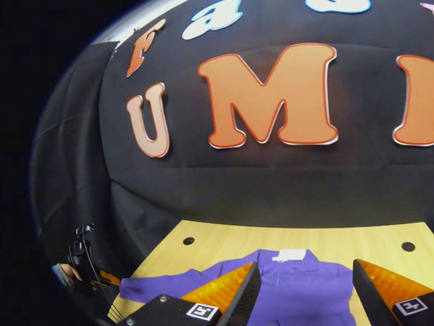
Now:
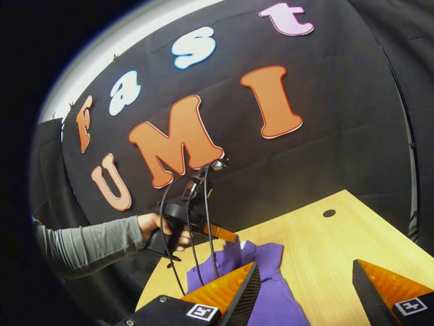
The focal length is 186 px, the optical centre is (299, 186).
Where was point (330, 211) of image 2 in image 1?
[409, 244]
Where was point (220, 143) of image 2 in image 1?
[337, 123]
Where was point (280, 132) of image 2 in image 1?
[413, 141]
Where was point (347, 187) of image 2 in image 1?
[426, 220]
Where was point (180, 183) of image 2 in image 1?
[251, 152]
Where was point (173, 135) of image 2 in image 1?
[273, 85]
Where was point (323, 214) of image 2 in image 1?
[402, 245]
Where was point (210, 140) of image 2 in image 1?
[326, 113]
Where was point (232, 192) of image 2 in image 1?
[314, 187]
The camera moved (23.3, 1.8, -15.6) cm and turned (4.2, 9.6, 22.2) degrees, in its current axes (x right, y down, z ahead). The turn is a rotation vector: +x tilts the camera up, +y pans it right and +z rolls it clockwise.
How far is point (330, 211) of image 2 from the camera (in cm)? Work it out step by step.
Same point in image 1: (409, 244)
Lens distortion: too large to triangulate
Estimated depth ≈ 75.9 cm
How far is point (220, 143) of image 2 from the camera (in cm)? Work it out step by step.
Same point in image 1: (337, 123)
Lens distortion: too large to triangulate
Estimated depth ≈ 60.1 cm
